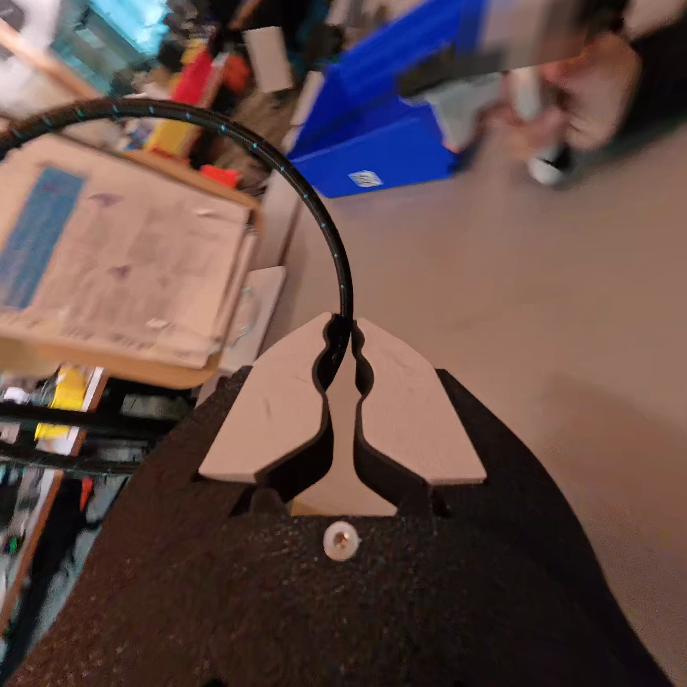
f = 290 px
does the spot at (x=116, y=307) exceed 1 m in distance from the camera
No.
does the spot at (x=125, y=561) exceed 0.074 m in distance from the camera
No.
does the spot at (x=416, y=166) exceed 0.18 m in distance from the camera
Yes.
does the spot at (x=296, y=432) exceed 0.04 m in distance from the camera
Yes.
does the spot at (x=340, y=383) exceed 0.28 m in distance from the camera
Yes.
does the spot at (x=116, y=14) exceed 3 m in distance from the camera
Yes.
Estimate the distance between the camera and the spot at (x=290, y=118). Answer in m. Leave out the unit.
2.900
